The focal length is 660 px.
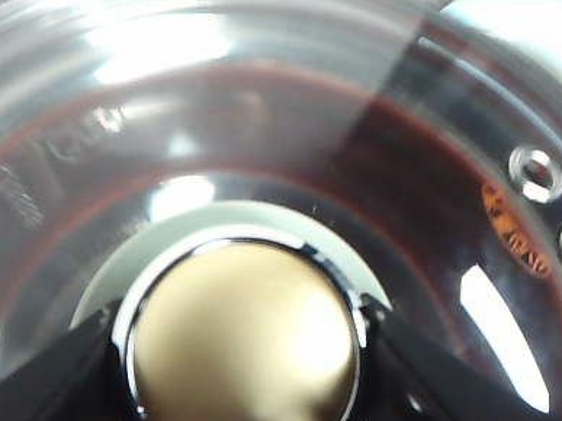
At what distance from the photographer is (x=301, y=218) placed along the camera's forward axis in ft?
0.484

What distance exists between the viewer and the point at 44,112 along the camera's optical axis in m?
0.187

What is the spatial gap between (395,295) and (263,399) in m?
0.102

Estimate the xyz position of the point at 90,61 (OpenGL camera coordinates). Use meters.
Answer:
(-0.056, 0.044, -0.190)

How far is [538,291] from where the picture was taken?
18.6cm

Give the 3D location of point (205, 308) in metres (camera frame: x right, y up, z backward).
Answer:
(-0.012, -0.016, -0.107)

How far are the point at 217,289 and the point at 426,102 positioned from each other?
11.0 cm

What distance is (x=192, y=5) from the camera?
196 mm

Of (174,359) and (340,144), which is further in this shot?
(340,144)

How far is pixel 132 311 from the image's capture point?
109 mm

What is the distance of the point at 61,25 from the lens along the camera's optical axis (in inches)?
7.47

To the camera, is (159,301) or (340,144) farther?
(340,144)

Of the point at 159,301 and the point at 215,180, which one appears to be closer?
the point at 159,301

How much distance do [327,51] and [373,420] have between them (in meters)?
0.116

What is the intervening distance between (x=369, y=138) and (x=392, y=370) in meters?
0.106

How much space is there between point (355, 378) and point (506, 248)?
98 millimetres

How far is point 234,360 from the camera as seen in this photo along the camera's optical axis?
0.343ft

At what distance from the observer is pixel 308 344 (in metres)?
0.106

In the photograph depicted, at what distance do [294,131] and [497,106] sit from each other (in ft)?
0.191

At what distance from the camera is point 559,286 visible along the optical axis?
18.3 cm

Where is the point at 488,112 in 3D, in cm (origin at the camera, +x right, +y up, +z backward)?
(5.9, 2.8, -19.0)
